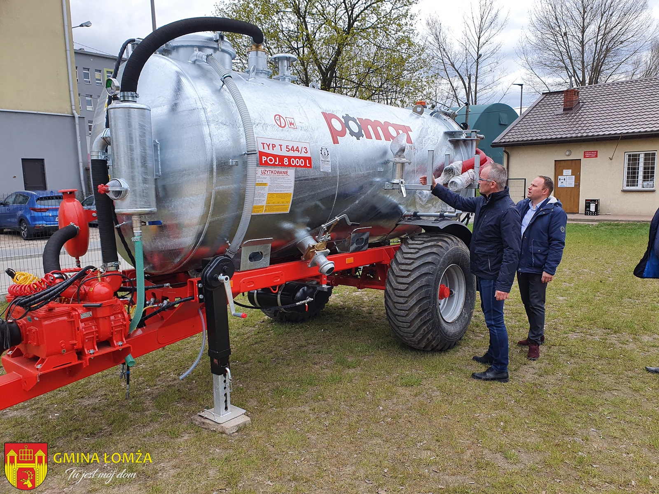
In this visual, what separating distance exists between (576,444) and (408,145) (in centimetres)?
303

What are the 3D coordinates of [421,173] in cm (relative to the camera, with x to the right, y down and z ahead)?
(96, -77, 514)

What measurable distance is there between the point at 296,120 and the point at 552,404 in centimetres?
308

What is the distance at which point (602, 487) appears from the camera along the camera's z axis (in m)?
2.96

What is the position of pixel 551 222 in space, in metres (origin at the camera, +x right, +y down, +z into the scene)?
(2.23, -0.25, 4.95)

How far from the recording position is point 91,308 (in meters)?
3.10

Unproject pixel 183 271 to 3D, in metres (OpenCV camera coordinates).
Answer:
(-1.12, 0.18, 3.78)

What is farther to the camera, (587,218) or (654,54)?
(654,54)

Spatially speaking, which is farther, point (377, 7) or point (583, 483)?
point (377, 7)

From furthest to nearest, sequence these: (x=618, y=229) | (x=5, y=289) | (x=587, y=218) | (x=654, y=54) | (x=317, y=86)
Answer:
1. (x=654, y=54)
2. (x=587, y=218)
3. (x=618, y=229)
4. (x=5, y=289)
5. (x=317, y=86)

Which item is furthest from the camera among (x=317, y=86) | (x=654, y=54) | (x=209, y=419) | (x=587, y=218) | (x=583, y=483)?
(x=654, y=54)

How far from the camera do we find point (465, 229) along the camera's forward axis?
5.62m

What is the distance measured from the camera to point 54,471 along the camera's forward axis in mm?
3143

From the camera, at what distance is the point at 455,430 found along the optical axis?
3.60 metres

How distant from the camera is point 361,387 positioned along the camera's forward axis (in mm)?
4359

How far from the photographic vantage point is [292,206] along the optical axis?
389cm

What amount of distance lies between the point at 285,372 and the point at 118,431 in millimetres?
1605

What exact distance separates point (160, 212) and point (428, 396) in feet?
8.61

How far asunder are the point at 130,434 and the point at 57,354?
3.23 feet

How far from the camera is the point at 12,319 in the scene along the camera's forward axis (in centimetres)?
302

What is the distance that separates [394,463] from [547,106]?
22.5 m

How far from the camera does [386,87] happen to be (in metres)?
19.2

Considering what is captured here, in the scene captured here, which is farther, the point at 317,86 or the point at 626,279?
the point at 626,279
